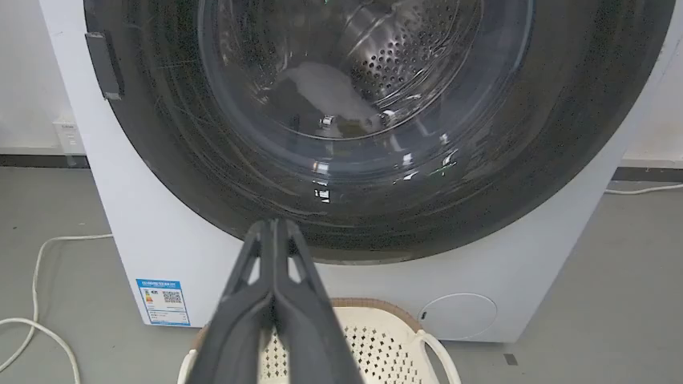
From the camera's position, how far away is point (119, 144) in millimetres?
422

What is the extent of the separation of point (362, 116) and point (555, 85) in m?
0.19

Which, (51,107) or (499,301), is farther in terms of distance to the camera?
(51,107)

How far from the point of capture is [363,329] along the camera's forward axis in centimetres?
56.4

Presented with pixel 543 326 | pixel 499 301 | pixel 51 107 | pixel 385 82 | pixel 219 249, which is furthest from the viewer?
pixel 51 107

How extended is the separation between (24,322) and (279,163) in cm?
59.6

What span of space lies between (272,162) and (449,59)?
8.56 inches

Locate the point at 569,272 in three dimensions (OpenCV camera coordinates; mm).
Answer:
(456, 164, 850)

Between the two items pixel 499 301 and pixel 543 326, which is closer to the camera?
pixel 499 301

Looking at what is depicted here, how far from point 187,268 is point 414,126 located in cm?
36.2

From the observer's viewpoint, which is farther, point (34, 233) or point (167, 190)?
point (34, 233)

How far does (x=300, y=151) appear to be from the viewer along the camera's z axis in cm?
47.0

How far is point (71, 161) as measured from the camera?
1.05 metres

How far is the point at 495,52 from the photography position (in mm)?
414

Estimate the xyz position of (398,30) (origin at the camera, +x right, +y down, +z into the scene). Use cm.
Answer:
(5.7, -16.5, 41.9)

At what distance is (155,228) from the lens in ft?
1.62

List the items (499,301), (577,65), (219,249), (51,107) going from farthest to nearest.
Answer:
(51,107) → (499,301) → (219,249) → (577,65)

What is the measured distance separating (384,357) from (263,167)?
33.0cm

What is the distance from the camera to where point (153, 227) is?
1.615 ft

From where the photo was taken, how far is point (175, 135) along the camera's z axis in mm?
395

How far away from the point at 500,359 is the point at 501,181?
0.39m

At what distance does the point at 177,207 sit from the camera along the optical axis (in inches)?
18.75

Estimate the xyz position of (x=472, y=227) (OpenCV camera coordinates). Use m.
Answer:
(0.141, 0.040, 0.452)
